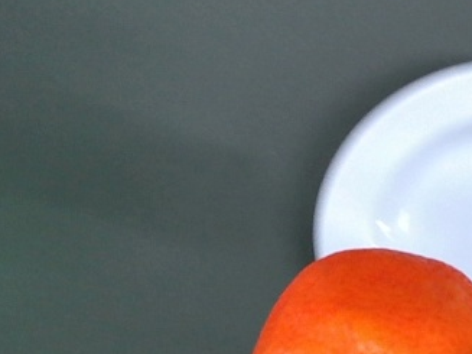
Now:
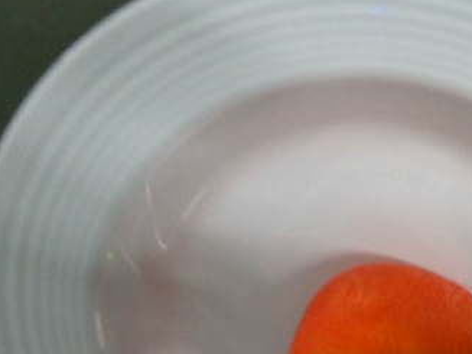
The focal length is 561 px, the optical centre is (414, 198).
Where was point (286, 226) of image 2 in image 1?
[464, 193]
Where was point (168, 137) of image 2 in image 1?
[415, 155]
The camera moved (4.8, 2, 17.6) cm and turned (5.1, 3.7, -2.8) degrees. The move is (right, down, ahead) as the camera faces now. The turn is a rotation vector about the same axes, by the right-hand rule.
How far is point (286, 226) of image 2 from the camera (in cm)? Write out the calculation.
Same point in image 1: (464, 193)
Lens distortion: small
Without the rotation = (464, 193) rotated by (-5.1, -3.7, 2.8) degrees = (427, 245)
Disparity in x = 427 - 286 = 141 px
Pixels from centre = 427 - 414 = 13 px
Depth = (focal length * move right - pixels from centre * move ahead) / disparity = (561 * 4.8 - 13 * 17.6) / 141 = (2692.8 - 228.8) / 141 = 2464 / 141 = 17.5 cm
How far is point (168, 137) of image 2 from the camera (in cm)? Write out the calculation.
Same point in image 1: (415, 155)
Lens distortion: small
Without the rotation = (415, 155) rotated by (-5.1, -3.7, 2.8) degrees = (380, 204)
Disparity in x = 380 - 168 = 212 px
Pixels from centre = 380 - 414 = -34 px
Depth = (focal length * move right - pixels from centre * move ahead) / disparity = (561 * 4.8 - (-34) * 17.6) / 212 = (2692.8 - (-598.4)) / 212 = 3291.2 / 212 = 15.5 cm
